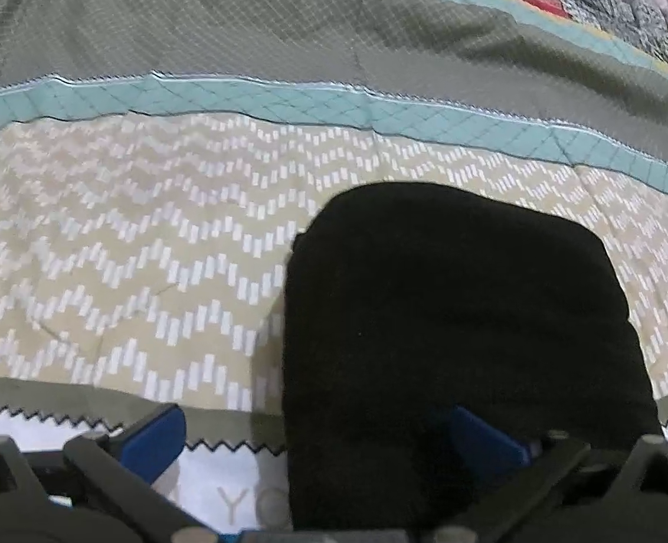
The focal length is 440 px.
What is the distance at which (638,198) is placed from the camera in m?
0.362

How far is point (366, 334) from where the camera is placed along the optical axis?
136 mm

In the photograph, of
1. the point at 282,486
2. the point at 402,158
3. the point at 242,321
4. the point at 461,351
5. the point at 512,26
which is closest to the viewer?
the point at 461,351

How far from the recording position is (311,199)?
0.287 meters

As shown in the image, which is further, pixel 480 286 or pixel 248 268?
pixel 248 268

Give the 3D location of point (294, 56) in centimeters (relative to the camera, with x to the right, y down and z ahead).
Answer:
(-4.4, -24.7, 45.2)

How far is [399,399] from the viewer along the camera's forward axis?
12.3 centimetres

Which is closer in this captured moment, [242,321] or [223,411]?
[223,411]

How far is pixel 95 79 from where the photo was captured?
386 millimetres

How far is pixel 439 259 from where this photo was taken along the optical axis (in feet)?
0.505

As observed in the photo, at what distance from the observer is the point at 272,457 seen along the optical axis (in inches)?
6.80

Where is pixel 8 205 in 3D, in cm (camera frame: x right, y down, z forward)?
(-23.5, -5.2, 24.6)

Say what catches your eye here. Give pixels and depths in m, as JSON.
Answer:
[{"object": "black pants", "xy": [462, 325], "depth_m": 0.143}, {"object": "patterned bedspread", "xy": [78, 255], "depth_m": 0.221}]

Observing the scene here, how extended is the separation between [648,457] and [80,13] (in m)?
0.648

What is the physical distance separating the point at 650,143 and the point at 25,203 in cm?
74.5

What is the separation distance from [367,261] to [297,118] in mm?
258

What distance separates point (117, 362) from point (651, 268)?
0.389 metres

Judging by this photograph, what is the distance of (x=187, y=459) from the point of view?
0.541 feet
